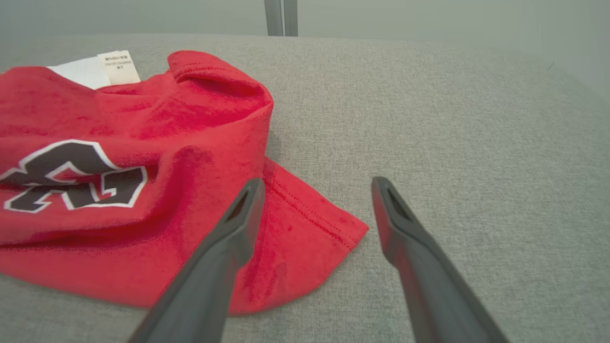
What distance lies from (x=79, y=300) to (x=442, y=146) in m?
0.26

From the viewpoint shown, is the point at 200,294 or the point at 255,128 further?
the point at 255,128

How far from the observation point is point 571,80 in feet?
1.01

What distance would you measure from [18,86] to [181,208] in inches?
5.51

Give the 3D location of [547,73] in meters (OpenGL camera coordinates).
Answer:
(0.300, 0.121, -0.316)

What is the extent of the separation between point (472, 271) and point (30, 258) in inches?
9.51

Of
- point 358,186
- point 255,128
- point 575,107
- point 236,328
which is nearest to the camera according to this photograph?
point 236,328

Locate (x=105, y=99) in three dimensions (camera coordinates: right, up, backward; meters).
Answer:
(-0.161, 0.058, -0.214)

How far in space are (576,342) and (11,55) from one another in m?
0.61

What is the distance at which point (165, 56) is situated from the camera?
1.026 feet

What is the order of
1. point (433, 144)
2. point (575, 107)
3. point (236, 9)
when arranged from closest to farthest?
point (433, 144) < point (575, 107) < point (236, 9)

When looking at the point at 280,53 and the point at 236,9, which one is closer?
the point at 280,53

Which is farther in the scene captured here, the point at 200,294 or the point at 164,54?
the point at 164,54

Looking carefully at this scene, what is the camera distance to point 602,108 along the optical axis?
27.1 centimetres

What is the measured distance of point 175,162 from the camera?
14.8 cm

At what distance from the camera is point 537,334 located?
0.14 metres

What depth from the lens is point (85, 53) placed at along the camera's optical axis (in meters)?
0.33

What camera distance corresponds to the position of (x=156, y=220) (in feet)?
0.50

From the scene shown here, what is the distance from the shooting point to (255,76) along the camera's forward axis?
281mm

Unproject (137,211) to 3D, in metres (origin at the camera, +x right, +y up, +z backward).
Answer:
(-0.091, -0.022, -0.147)

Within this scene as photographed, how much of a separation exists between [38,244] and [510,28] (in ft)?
2.82

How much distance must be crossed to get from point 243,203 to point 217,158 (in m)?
0.06

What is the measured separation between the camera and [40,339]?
0.14 m
